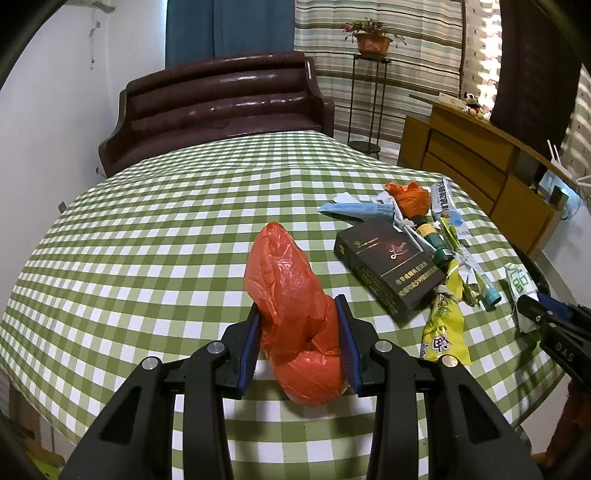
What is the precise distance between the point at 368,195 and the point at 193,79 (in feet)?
6.88

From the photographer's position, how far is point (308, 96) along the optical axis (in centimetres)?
163.8

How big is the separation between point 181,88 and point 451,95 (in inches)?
92.62

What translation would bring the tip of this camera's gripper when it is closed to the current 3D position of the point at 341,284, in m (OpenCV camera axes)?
(0.034, -0.005, 0.045)

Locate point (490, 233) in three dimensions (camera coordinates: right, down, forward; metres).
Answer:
(0.251, -0.017, 0.218)

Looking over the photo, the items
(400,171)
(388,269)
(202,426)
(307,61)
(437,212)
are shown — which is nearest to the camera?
(202,426)

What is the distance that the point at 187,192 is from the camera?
28.3 centimetres

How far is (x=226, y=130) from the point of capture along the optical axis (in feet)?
4.71

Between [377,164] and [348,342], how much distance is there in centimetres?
44.6

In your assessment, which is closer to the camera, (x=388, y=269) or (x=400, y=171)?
(x=388, y=269)

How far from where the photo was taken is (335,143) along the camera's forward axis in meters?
0.50

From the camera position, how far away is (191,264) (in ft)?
0.62

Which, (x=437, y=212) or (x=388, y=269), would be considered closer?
(x=388, y=269)

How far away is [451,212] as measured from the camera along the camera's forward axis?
0.728 ft

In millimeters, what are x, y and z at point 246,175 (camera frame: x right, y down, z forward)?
(-76, -104, 313)

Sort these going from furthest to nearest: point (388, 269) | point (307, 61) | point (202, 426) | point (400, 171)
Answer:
1. point (307, 61)
2. point (400, 171)
3. point (388, 269)
4. point (202, 426)

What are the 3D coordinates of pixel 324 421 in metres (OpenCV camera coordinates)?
(0.015, 0.100, 0.101)

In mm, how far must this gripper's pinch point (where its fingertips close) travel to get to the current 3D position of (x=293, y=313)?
43

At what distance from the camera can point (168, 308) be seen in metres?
0.15

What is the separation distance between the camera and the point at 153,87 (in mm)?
1331

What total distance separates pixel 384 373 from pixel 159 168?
52.6 cm

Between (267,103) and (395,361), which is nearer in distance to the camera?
(395,361)

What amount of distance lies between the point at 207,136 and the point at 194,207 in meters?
1.40

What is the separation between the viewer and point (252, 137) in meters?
0.52

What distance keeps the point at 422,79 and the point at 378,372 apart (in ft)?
7.20

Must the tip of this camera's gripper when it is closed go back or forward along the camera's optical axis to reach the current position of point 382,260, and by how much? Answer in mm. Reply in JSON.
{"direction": "forward", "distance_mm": 33}

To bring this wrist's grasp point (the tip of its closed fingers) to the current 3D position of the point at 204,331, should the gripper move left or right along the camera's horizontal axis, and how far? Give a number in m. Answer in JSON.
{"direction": "left", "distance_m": 0.067}
